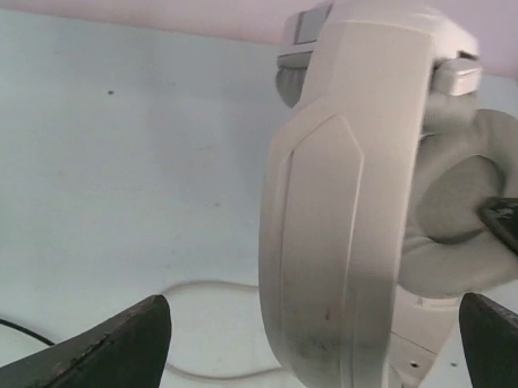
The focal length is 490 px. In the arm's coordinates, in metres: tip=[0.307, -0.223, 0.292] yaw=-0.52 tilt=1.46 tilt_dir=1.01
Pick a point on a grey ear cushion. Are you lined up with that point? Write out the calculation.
Grey ear cushion: at (481, 162)
Going straight down, the gripper lands at: (315, 306)
Gap right in the picture ≈ 0.109 m
Gap up in the picture ≈ 0.121 m
Picture right, in the arm's axes = (cos(yaw), sin(yaw)) = (cos(-0.52), sin(-0.52)) = (0.868, -0.497)
Picture up, in the arm's axes = (-sin(yaw), cos(yaw)) = (0.497, 0.868)
Move = gap right * picture right + gap up * picture up = 0.109 * (0.868, -0.497) + 0.121 * (0.497, 0.868) = (0.155, 0.051) m
New position = tip + move = (0.307, -0.223) + (0.155, 0.051) = (0.462, -0.172) m
Distance to move = sqrt(0.155^2 + 0.051^2) = 0.163 m
Lined up (within 0.02 m)? 0.163 >= 0.02, so no
